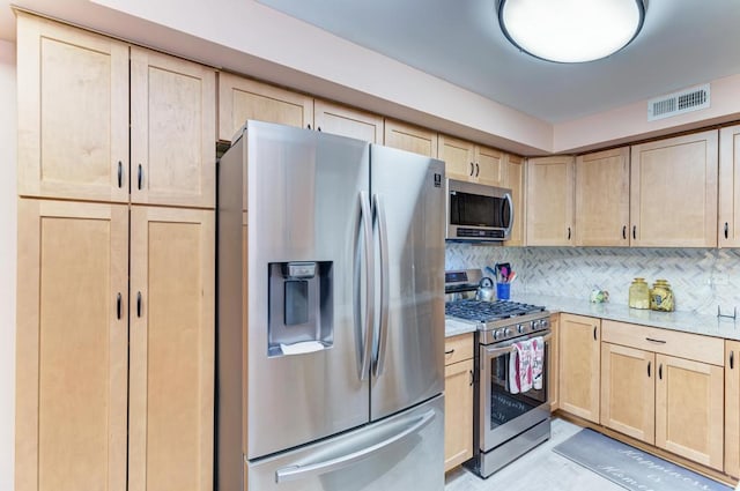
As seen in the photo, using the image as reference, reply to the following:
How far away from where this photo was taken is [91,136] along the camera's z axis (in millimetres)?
1339

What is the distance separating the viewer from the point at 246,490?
1226mm

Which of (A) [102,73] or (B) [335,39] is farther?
(B) [335,39]

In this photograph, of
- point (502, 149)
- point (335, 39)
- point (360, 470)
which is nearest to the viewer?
point (360, 470)

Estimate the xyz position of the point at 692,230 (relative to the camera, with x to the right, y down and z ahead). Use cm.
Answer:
(222, -10, 247)

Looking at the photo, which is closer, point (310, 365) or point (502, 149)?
point (310, 365)

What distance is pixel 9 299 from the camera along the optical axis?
4.86 feet

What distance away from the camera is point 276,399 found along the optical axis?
1.25m

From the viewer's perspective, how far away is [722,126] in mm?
2344

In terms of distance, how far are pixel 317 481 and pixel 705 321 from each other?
2.72 meters

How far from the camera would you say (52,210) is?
1270mm

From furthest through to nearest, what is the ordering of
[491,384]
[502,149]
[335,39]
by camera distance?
[502,149], [491,384], [335,39]

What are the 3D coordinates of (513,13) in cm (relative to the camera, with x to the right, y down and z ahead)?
(56, -91, 141)

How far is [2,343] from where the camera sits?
1475mm

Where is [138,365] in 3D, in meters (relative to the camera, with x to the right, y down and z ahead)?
(-0.90, 0.47, 1.40)

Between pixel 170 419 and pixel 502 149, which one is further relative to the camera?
pixel 502 149

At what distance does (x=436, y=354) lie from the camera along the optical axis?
176 centimetres

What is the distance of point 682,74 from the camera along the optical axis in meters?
2.13

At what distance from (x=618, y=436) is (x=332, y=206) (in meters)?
2.79

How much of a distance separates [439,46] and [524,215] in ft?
5.93

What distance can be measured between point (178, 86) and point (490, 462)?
268 cm

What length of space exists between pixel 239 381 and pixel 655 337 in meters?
2.59

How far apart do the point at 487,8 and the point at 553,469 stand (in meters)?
2.67
